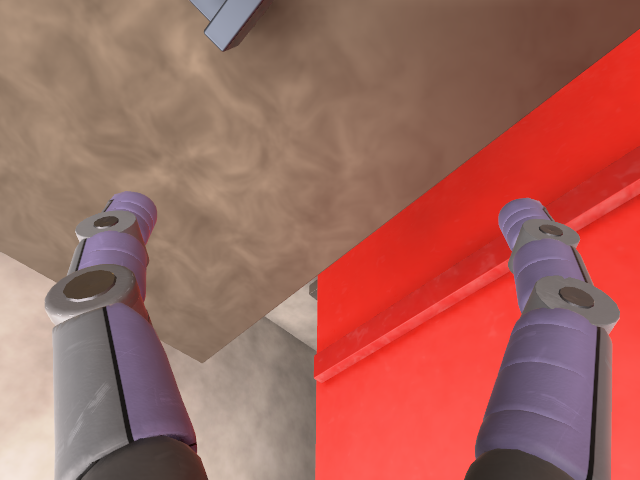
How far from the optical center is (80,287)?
0.271 ft

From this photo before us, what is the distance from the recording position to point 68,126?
1.175ft

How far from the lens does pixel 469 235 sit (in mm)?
834

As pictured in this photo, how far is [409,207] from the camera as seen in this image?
1106mm

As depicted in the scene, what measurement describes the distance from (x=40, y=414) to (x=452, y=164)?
1.024 metres

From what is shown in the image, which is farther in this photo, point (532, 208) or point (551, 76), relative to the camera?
point (551, 76)

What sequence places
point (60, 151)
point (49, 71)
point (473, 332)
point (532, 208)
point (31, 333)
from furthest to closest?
point (31, 333) → point (473, 332) → point (60, 151) → point (49, 71) → point (532, 208)

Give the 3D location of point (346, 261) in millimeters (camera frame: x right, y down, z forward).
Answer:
(90, 73, 1182)

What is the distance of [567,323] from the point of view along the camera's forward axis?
76 mm

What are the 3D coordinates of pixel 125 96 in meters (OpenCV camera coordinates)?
(-0.190, -0.140, 0.342)

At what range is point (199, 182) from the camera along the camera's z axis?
1.286ft

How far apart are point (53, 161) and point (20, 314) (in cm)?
76.4

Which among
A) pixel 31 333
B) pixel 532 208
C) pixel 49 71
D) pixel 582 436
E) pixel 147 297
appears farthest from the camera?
pixel 31 333

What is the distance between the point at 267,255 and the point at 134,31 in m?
0.265

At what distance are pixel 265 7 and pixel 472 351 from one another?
62.4 centimetres

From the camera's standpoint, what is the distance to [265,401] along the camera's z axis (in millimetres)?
1322

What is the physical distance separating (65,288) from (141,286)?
0.018 metres

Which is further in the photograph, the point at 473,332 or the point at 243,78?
the point at 473,332

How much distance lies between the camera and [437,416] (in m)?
0.613

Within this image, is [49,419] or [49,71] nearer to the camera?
[49,71]

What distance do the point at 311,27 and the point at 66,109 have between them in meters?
0.255

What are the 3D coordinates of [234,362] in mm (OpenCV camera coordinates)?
(-324, 464, 1325)

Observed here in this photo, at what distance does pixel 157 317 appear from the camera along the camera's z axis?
0.508 m
